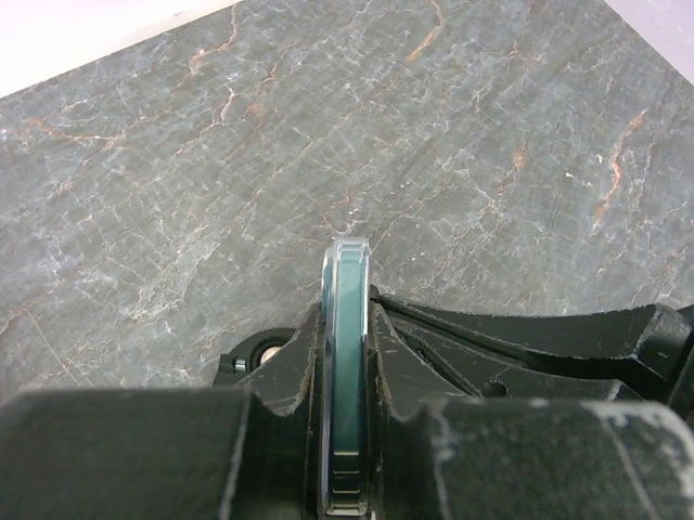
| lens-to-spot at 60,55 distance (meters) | 0.43 |
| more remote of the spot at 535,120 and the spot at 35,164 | spot at 535,120 |
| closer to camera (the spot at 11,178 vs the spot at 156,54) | spot at 11,178 |
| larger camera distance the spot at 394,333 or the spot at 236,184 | spot at 236,184 |
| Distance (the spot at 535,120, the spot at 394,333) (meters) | 0.44 |
